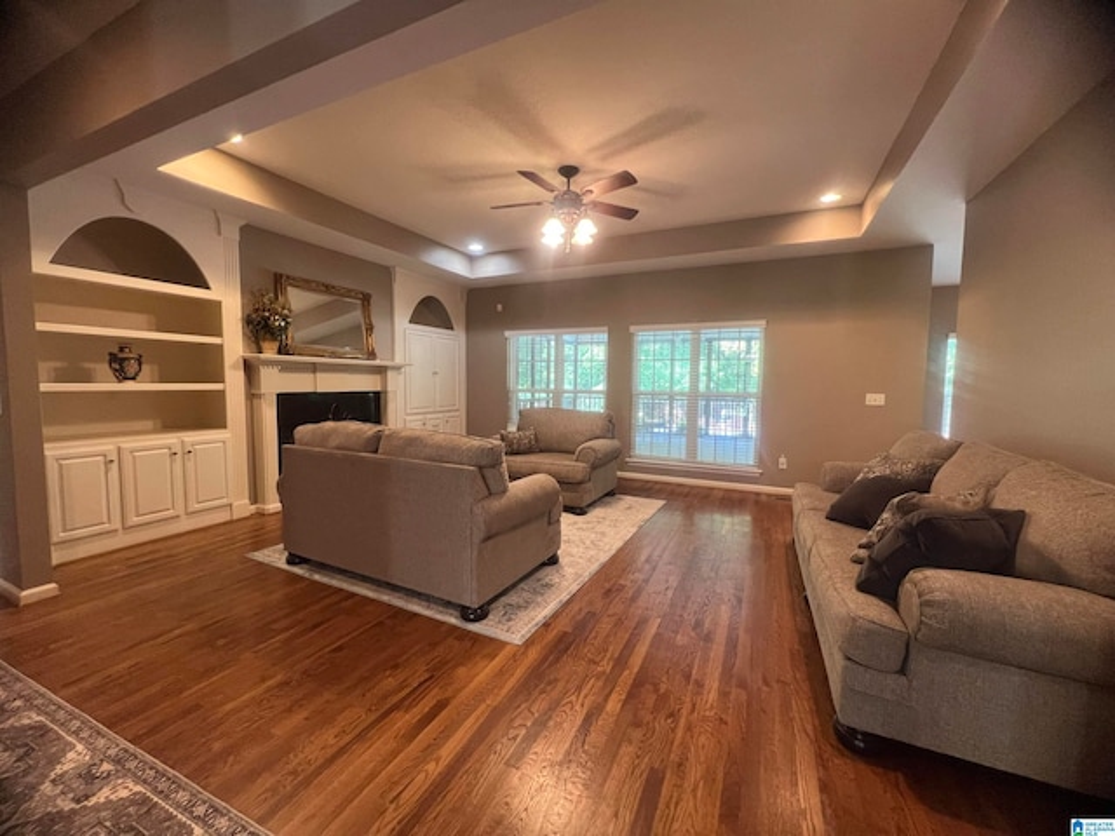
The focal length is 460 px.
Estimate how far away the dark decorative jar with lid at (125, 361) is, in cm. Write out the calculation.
Edge pixels: (123, 344), (123, 382)
Actual size: about 29.5 cm
Apparent size = 382 - 344 = 38 px
Depth = focal length * actual size / apparent size = 460 * 29.5 / 38 = 357.1 cm
